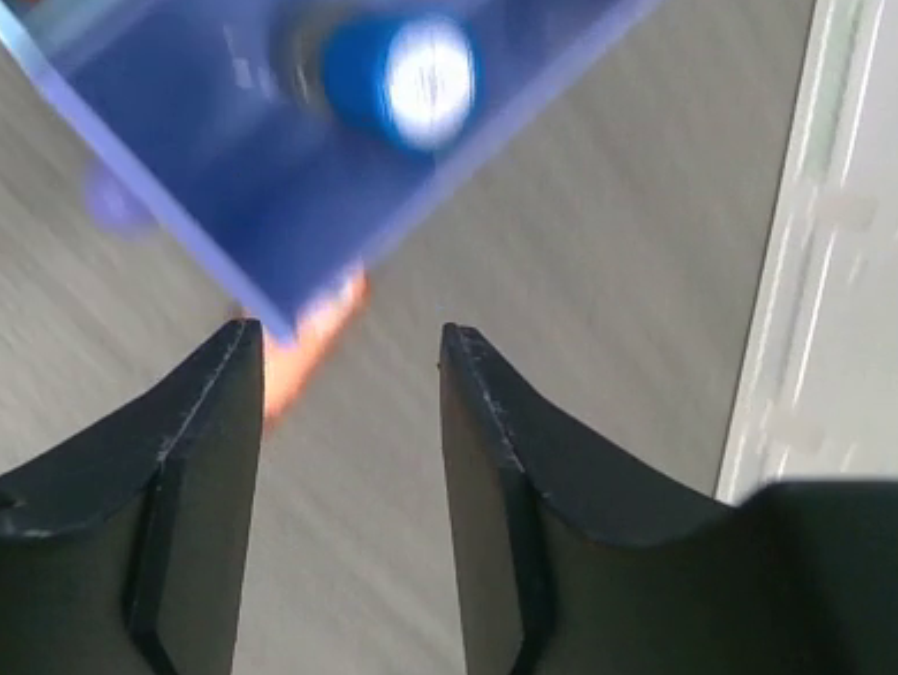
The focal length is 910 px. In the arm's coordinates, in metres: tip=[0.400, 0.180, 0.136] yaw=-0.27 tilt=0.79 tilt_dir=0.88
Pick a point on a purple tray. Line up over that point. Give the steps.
Purple tray: at (282, 199)
Going straight down, the gripper lands at: (253, 271)
Error right in the picture ≈ 0.018 m
Error up in the picture ≈ 0.011 m
Picture right, in the arm's axes = (cos(yaw), sin(yaw)) = (cos(-0.27), sin(-0.27)) = (0.964, -0.267)
Picture up, in the arm's axes = (-sin(yaw), cos(yaw)) = (0.267, 0.964)
Move = error right × picture right + error up × picture up = 0.018 × (0.964, -0.267) + 0.011 × (0.267, 0.964) = (0.020, 0.006) m
New position = tip + move = (0.400, 0.180) + (0.020, 0.006) = (0.420, 0.186) m
Length of the move = √(0.020² + 0.006²) = 0.021 m
Lined up to begin with (within 0.02 m)? 0.021 ≥ 0.02, so no
